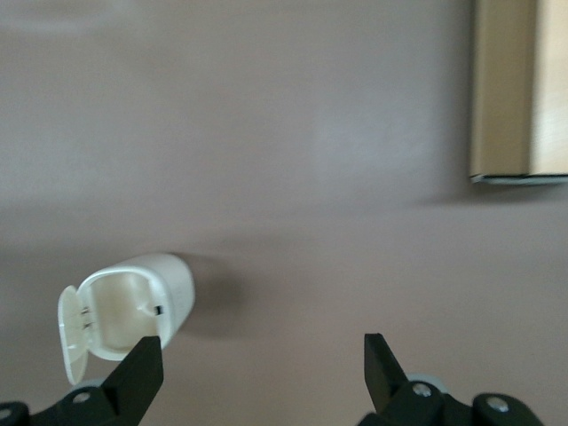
Can you tell me which is farther away, the spot at 50,192 or the trash can seen at 133,306? The spot at 50,192.
Is distance camera to the spot at 526,403 smaller than 1300 millimeters? (yes/no) Yes.
How distant is the trash can seen at 133,306 from the spot at 526,403 (mm)? ~670 millimeters.
Find the depth of the spot at 400,394. Report lengths in mm. ~95 millimeters.
Does the camera see the spot at 26,382 at a greater distance than the spot at 158,386? (yes/no) Yes.
Let me know the depth of the spot at 514,284. Report lengths in mm. ~567 millimeters.
I'm wondering how far the spot at 26,382 is from the spot at 50,192. Report lengths in mm. ~357 millimeters.
